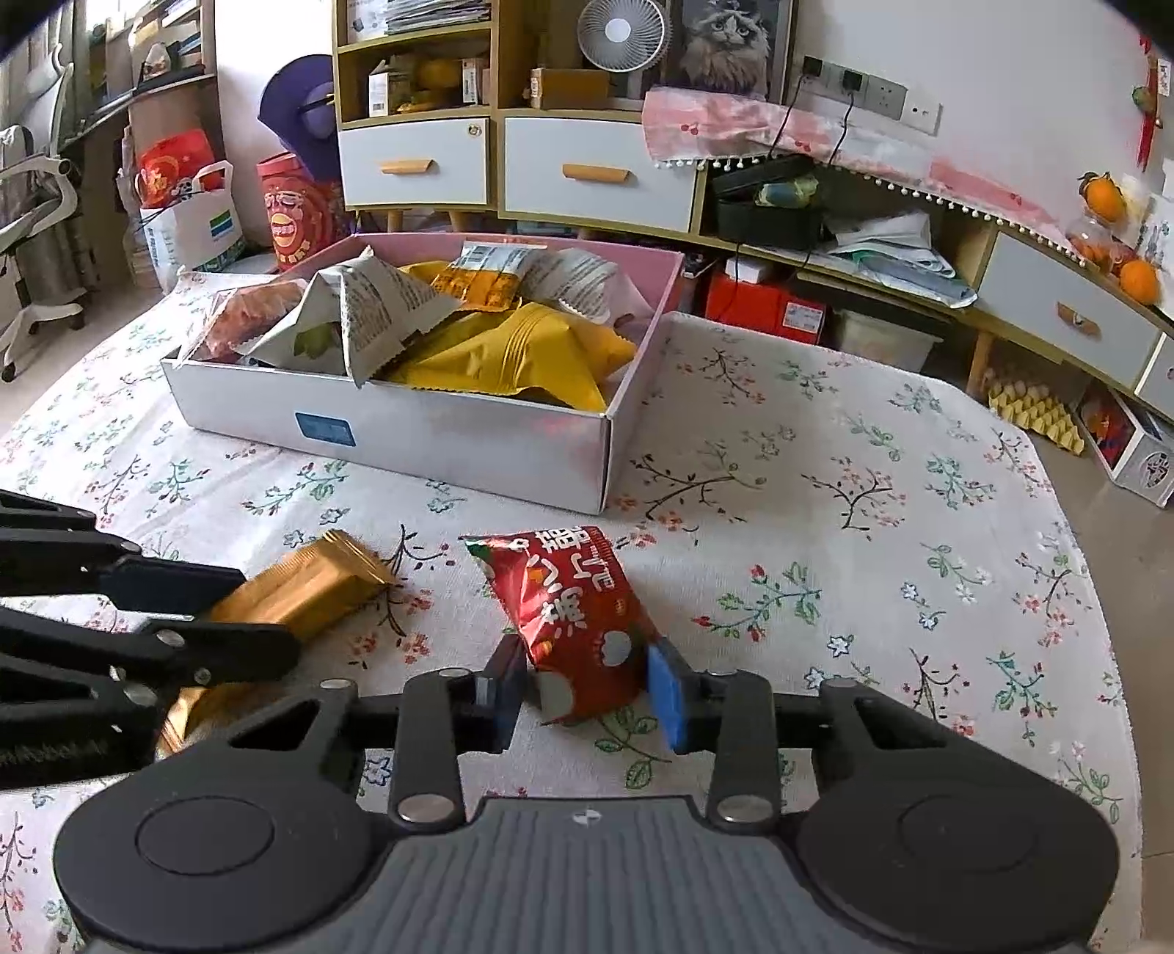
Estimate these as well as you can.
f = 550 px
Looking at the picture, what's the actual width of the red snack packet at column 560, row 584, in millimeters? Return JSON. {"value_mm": 31}
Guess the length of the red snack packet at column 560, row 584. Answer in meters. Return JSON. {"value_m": 0.052}
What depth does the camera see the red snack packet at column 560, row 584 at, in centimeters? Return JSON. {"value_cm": 13.5}
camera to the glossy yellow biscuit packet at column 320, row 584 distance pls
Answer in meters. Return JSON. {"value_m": 0.160}
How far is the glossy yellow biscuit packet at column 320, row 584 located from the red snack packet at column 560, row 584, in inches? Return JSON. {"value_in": 3.3}
